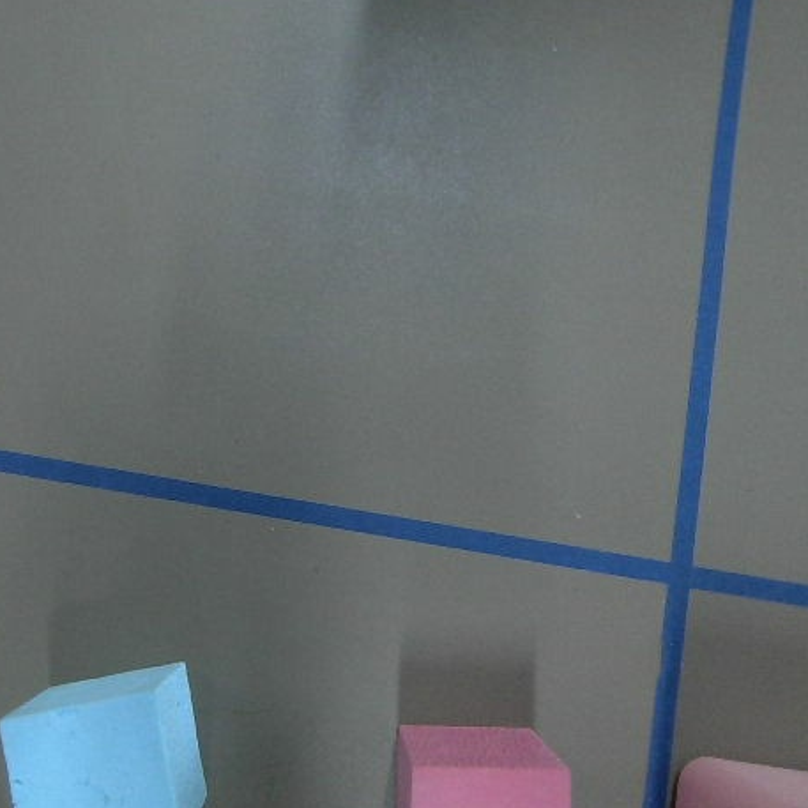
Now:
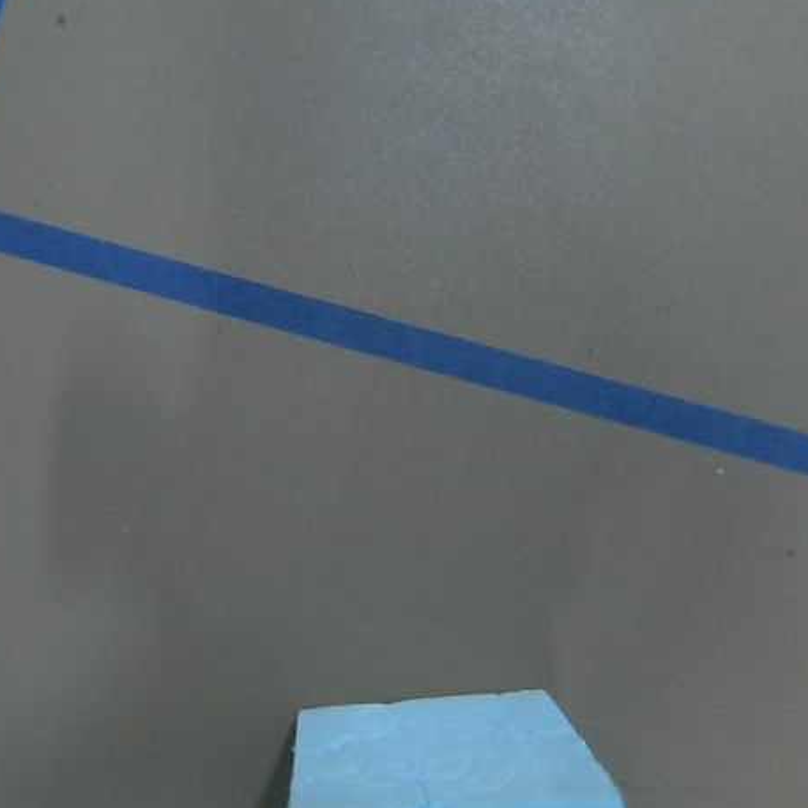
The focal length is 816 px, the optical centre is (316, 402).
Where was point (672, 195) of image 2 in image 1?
[234, 382]
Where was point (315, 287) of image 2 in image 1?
[45, 451]
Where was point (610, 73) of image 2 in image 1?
[196, 321]
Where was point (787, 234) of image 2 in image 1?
[298, 396]
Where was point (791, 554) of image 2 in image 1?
[317, 570]
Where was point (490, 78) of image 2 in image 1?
[132, 330]
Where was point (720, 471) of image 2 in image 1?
[274, 528]
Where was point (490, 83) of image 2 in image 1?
[132, 333]
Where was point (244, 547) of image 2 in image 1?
[15, 598]
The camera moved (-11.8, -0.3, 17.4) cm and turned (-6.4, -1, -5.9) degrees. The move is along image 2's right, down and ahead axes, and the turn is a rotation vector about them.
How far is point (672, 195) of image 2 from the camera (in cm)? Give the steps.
In image 1: (234, 382)
Lens distortion: small
Without the rotation = (234, 382) rotated by (6.4, 1, 5.9) degrees = (255, 283)
Parallax in x = 255 − 672 = -417 px
Pixels from centre = 255 − 316 = -61 px
Depth = (focal length × move right − pixels from centre × move ahead) / parallax = (816 × (-11.8) − (-61) × 17.4) / (-417) = (-9628.8 − (-1061.4)) / (-417) = -8567.4 / (-417) = 20.5 cm
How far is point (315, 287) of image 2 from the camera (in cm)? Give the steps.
In image 1: (45, 451)
Lens distortion: small
Without the rotation = (45, 451) rotated by (6.4, 1, 5.9) degrees = (61, 333)
Parallax in x = 61 − 315 = -254 px
Pixels from centre = 61 − 316 = -255 px
Depth = (focal length × move right − pixels from centre × move ahead) / parallax = (816 × (-11.8) − (-255) × 17.4) / (-254) = (-9628.8 − (-4437)) / (-254) = -5191.8 / (-254) = 20.4 cm
